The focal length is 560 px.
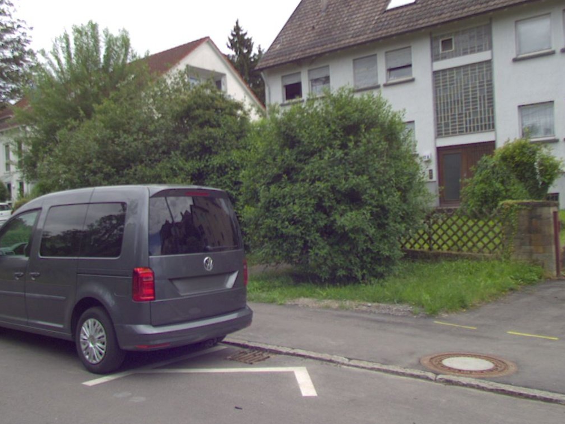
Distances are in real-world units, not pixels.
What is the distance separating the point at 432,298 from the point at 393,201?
2.72 metres

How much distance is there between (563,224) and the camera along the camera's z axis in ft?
34.1

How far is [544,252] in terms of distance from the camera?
1042 cm

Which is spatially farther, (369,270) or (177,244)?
(369,270)

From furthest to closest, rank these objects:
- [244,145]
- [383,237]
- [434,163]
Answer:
1. [244,145]
2. [434,163]
3. [383,237]

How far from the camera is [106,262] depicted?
5.07m

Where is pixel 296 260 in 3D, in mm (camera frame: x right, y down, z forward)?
(206, 796, 9549)

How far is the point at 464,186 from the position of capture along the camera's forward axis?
17.4 meters

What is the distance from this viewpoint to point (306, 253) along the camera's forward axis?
9.28m

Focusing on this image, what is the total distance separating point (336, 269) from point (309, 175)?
1584mm

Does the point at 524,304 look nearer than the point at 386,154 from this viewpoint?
Yes

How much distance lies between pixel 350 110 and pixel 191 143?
4.41 meters

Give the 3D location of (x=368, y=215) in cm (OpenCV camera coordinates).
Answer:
(139, 6, 944)

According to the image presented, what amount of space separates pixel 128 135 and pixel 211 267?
27.1ft

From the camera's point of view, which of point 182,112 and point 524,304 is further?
point 182,112

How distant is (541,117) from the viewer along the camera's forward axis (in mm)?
19727

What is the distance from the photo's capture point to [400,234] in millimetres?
9521

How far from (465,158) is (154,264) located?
1800cm

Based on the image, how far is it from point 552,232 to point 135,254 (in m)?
8.09

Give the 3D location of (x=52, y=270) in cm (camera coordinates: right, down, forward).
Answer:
(-232, 57, 548)

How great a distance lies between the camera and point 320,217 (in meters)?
9.33

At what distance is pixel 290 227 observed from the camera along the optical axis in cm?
914

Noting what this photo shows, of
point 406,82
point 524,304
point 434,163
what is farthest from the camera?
point 406,82
